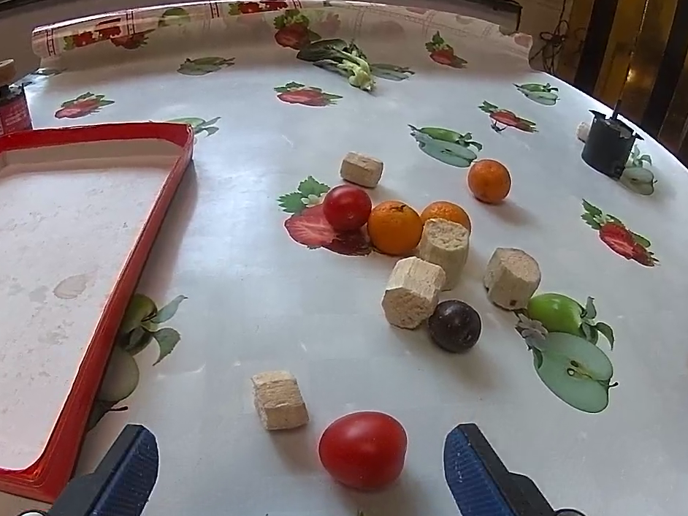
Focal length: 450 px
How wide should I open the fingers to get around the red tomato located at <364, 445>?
3.3 centimetres, roughly.
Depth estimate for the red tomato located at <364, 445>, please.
Depth: 16.0 centimetres.
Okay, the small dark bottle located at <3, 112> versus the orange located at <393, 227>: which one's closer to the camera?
Should be the orange.
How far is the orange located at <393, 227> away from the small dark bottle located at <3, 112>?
I'd say 40.6 centimetres.
